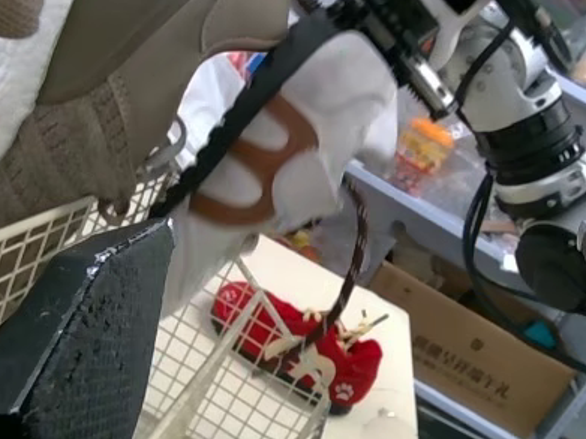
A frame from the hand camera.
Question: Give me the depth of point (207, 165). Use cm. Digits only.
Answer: 24.6

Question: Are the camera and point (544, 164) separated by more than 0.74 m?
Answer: Nope.

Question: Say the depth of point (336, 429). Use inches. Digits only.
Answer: 20.0

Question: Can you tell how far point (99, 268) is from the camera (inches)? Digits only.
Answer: 2.9

